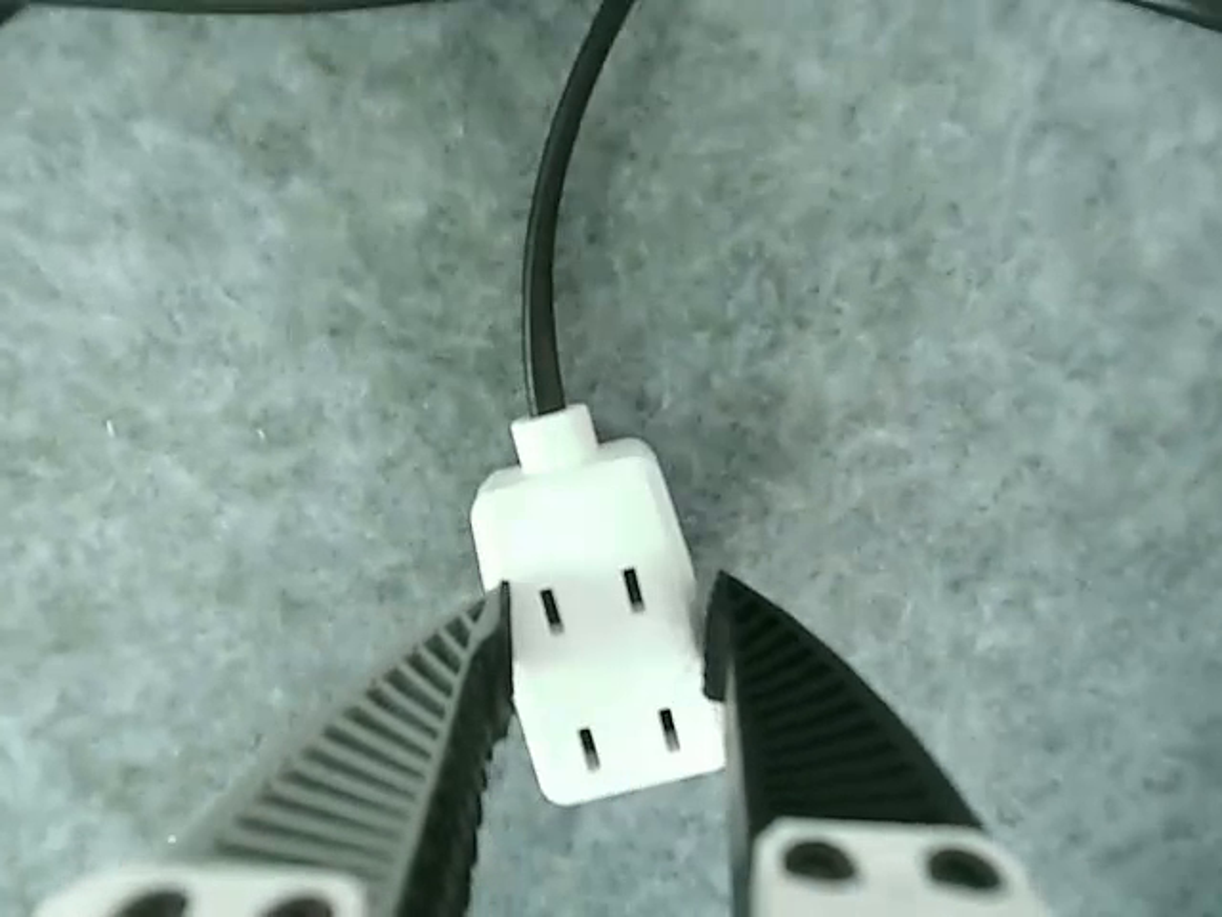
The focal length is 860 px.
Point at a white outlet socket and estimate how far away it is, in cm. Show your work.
Pixel: (594, 631)
Edges: (544, 415), (644, 788)
Size in the image = √((644 - 544)² + (788 - 415)²) = 386 px
Real size ≈ 5.3 cm
Distance from the camera = focal length · real size / size in the image = 860 · 5.3 / 386 = 11.8 cm
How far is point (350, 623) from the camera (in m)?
0.141
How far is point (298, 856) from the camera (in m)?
0.076
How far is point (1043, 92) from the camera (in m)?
0.125
